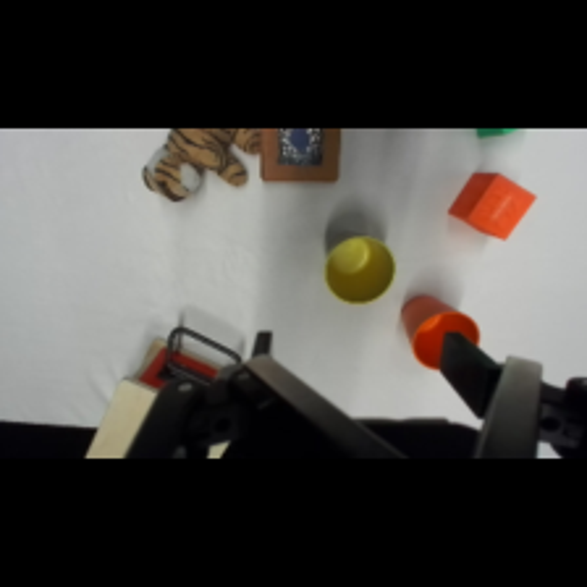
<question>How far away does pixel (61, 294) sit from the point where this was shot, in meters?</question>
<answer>0.451</answer>
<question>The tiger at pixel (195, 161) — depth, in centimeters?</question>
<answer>34.8</answer>
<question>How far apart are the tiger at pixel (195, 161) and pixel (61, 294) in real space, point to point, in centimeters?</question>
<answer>28.5</answer>
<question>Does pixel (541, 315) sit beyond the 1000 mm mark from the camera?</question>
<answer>nope</answer>
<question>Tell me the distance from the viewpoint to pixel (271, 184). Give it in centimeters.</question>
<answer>40.1</answer>
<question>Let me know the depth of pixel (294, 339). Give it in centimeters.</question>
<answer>47.4</answer>
